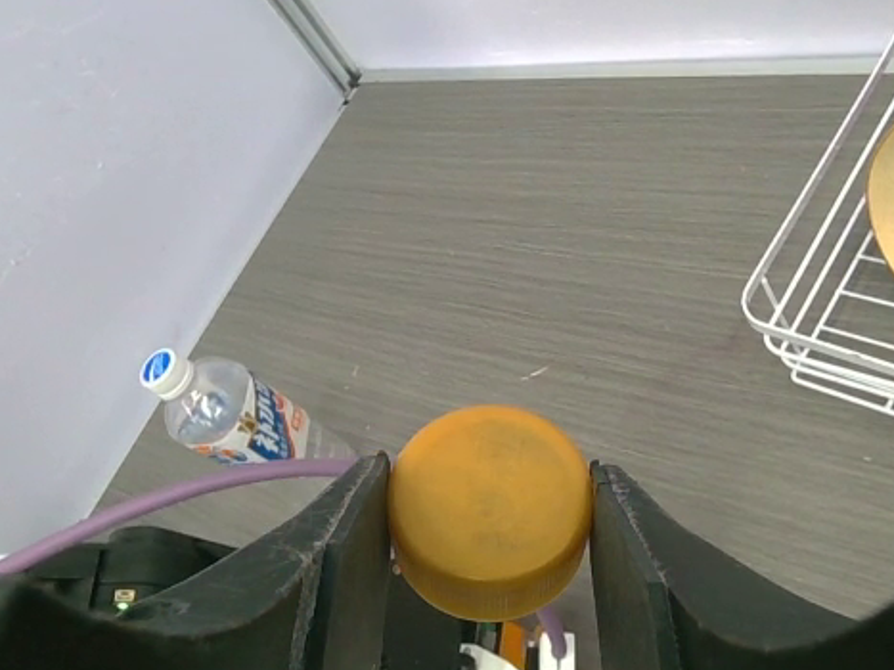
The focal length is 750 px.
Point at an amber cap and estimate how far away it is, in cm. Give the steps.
Position in the image: (491, 485)
Edge pixels: (490, 406), (490, 621)
Size in pixels = 621 - 406 = 215 px
Physical size ≈ 3.9 cm
Distance = focal length · physical size / size in pixels = 750 · 3.9 / 215 = 13.6 cm
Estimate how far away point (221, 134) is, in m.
0.869
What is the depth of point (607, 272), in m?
0.626
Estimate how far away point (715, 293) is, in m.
0.572
